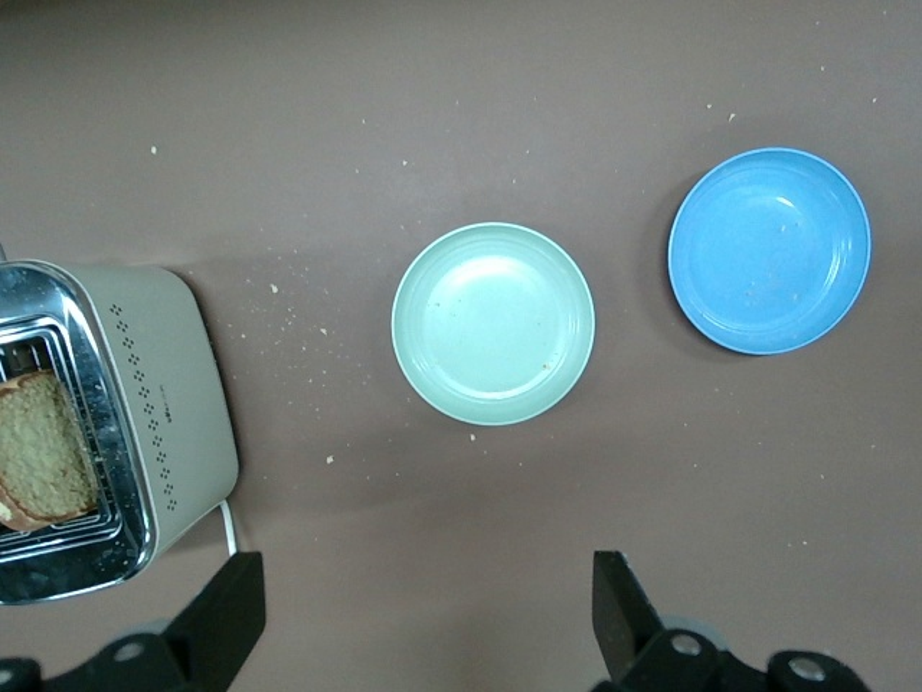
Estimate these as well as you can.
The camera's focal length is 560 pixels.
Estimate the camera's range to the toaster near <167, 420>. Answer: 45.4cm.
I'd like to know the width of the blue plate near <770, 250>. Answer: 19.8cm.
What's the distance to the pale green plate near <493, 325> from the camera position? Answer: 56.0cm.
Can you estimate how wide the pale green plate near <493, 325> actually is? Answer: 19.8cm.
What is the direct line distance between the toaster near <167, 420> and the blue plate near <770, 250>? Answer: 57.5cm.
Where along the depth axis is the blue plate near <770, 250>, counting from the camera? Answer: 54.9cm.
